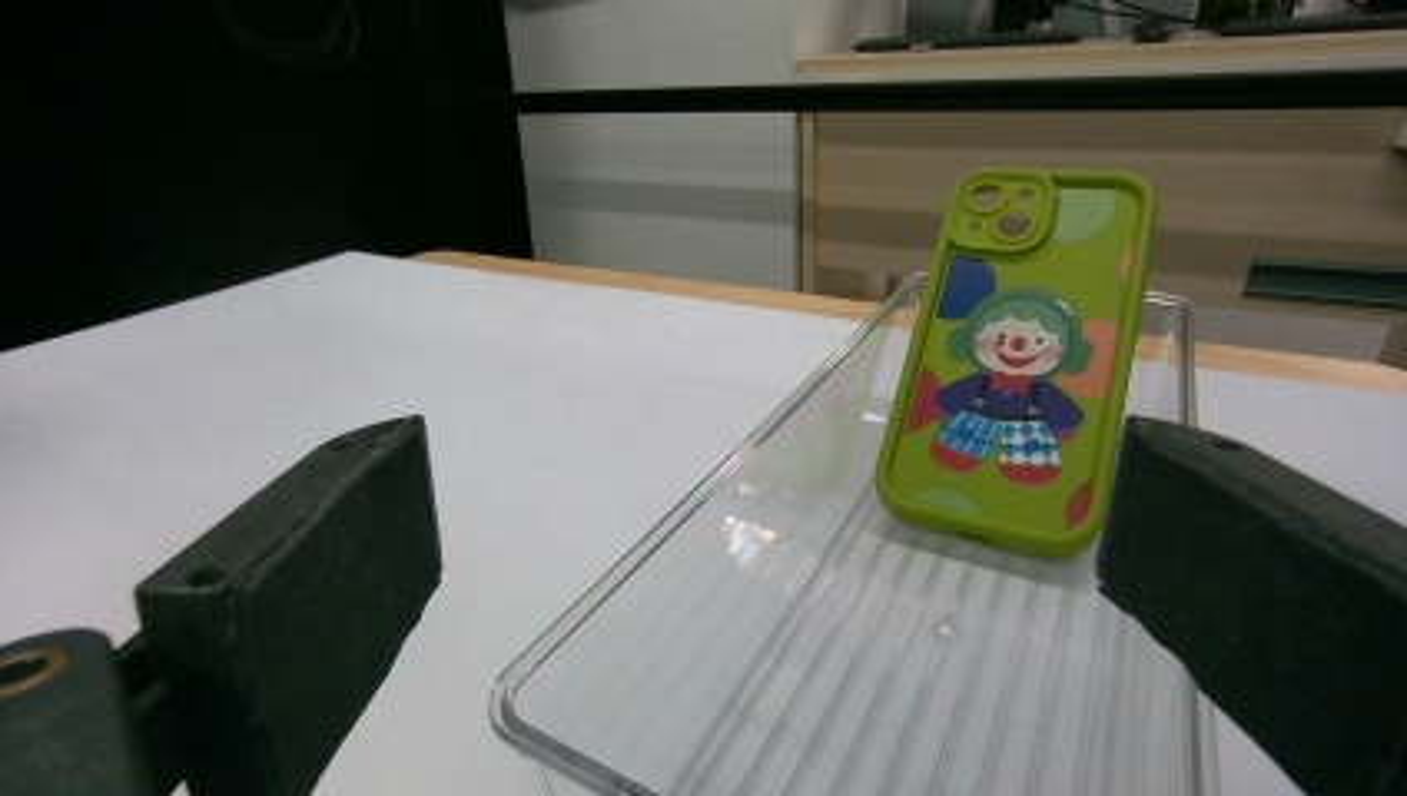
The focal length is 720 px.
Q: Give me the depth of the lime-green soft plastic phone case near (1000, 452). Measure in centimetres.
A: ~25 centimetres
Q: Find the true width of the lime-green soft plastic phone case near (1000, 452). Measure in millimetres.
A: ~73 millimetres
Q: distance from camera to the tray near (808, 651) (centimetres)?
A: ~21 centimetres
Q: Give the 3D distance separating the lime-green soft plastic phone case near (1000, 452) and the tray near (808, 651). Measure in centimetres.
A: ~10 centimetres
